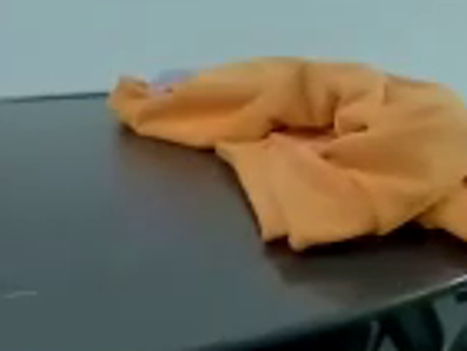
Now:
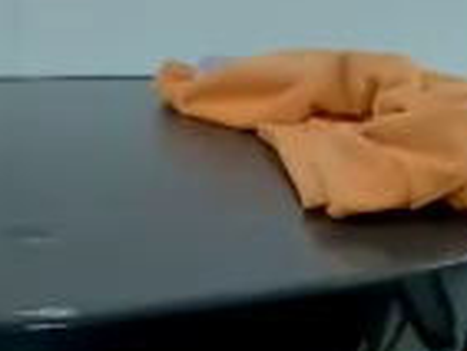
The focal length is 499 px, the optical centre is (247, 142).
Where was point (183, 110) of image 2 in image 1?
[140, 130]
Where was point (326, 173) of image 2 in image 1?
[285, 202]
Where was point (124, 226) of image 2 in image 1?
[69, 275]
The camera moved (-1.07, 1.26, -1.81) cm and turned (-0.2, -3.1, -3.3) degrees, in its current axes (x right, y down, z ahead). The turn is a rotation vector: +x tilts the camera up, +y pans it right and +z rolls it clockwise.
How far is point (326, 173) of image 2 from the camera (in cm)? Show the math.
In image 1: (285, 202)
Lens distortion: small
Corrected for the turn = (285, 202) rotated by (0.2, 3.1, 3.3) degrees = (309, 203)
Disparity in y = 203 − 173 = 30 px
Pixels from centre = 203 − 142 = 61 px
Depth = (focal length × move down − pixels from centre × move ahead) ÷ disparity = (499 × 1.26 − 61 × (-1.81)) ÷ 30 = (628.74 − (-110.41)) ÷ 30 = 739.15 ÷ 30 = 24.6 cm
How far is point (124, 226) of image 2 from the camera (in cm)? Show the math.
In image 1: (69, 275)
Lens distortion: too large to triangulate
Estimated depth ≈ 22.3 cm
